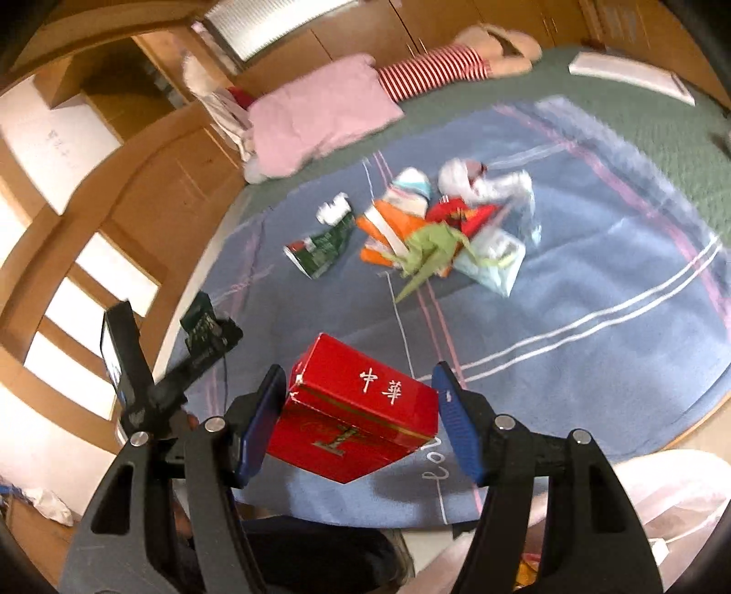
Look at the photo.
the pink pillow at (320, 114) camera depth (centimeters) = 76
the spot at pixel (408, 370) camera range (centimeters) = 27
the green-and-white packet at (325, 247) observed depth (centimeters) = 42
the red box at (357, 411) camera depth (centimeters) = 9
the spot at pixel (442, 471) vs the spot at pixel (522, 135) closest = spot at pixel (442, 471)
depth at the spot at pixel (574, 439) (centimeters) = 6
